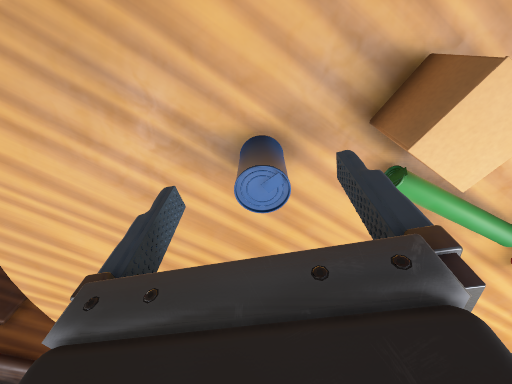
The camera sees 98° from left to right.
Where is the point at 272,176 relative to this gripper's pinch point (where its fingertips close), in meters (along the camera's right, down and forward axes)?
(0.018, -0.009, 0.076)

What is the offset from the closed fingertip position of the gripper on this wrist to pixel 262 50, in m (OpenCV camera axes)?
(0.008, -0.148, 0.088)

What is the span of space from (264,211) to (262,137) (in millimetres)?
100

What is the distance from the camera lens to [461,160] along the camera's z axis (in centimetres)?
21.3

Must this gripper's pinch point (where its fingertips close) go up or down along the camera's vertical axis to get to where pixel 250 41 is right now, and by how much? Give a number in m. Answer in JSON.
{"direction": "up", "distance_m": 0.155}

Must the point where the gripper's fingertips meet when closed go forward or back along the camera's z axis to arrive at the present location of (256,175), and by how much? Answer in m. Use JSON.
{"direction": "forward", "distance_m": 0.077}

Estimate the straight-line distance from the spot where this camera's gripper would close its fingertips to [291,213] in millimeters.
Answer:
229

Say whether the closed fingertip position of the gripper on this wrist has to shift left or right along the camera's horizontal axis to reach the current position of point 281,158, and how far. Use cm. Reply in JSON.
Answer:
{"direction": "right", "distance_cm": 3.1}

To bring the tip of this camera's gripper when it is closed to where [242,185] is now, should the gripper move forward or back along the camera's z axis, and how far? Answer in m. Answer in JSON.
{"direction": "forward", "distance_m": 0.085}

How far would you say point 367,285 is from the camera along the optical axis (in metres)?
0.05

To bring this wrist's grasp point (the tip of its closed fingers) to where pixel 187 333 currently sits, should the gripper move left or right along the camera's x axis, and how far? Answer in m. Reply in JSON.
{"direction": "left", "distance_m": 0.017}

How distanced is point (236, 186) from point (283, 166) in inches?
2.23

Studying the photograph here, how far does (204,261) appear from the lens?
1.450 ft

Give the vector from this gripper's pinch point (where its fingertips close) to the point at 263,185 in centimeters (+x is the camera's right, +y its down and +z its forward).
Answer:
(0.9, 0.0, 8.2)

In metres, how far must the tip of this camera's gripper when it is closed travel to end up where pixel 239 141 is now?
0.16

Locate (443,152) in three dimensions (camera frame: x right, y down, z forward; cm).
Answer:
(17.7, -3.7, 20.9)

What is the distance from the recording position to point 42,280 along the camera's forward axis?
0.48 metres

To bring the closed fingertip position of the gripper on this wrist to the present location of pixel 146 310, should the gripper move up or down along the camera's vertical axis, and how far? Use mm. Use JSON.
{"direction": "down", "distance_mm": 41}

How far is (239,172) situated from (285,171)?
0.05m

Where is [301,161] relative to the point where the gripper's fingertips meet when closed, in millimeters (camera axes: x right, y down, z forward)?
(66, -36, 163)
